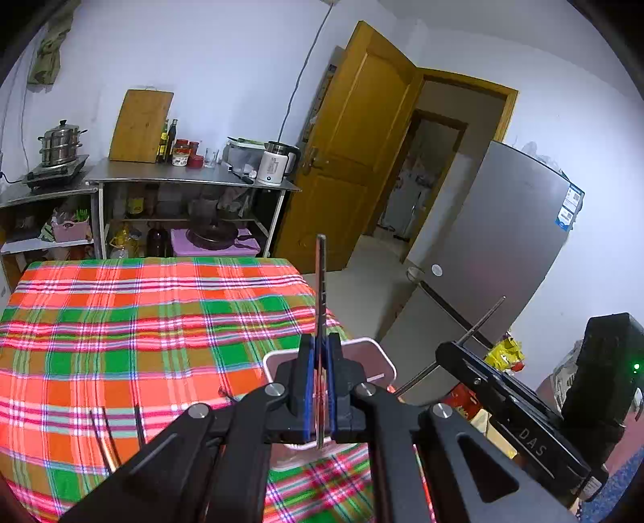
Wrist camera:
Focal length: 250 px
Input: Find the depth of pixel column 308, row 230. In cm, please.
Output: The distance from the camera to pixel column 308, row 230 comes out to 174.9 centimeters.
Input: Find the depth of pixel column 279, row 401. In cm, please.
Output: The distance from the camera to pixel column 279, row 401 comes out to 7.5 centimeters.
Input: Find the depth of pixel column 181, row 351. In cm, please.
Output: The distance from the camera to pixel column 181, row 351 comes out to 33.2 centimeters.
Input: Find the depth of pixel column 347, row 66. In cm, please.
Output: The distance from the camera to pixel column 347, row 66 comes out to 107.9 centimeters.
